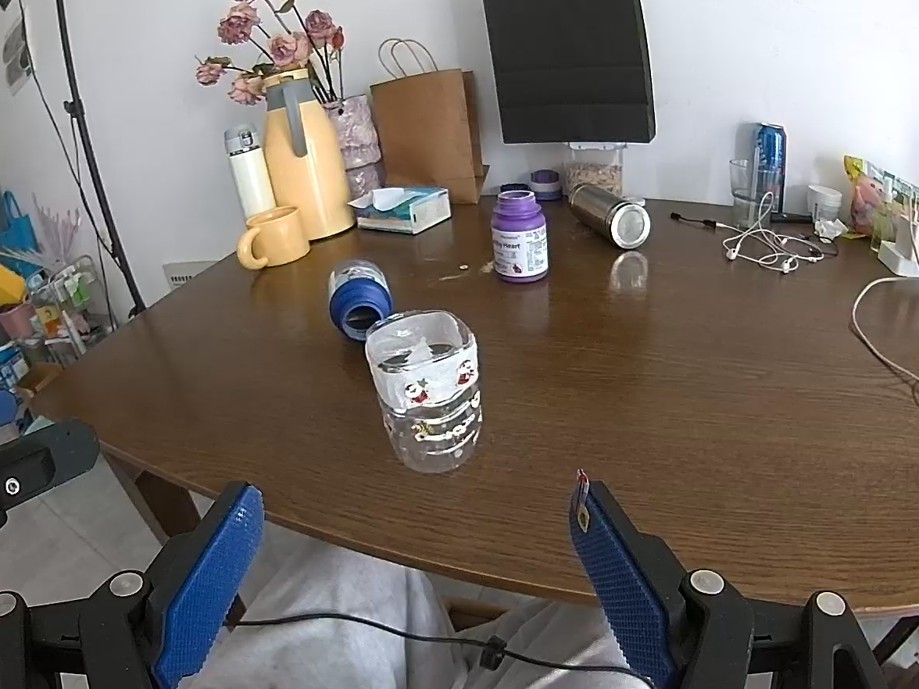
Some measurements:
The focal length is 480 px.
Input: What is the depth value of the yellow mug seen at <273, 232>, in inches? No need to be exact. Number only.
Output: 28
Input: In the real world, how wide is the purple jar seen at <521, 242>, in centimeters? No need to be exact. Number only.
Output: 6
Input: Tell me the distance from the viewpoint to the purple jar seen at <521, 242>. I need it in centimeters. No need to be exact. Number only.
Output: 52
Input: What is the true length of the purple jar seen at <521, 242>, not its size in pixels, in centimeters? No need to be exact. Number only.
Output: 11
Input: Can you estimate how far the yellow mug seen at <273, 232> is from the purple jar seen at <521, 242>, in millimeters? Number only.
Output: 402
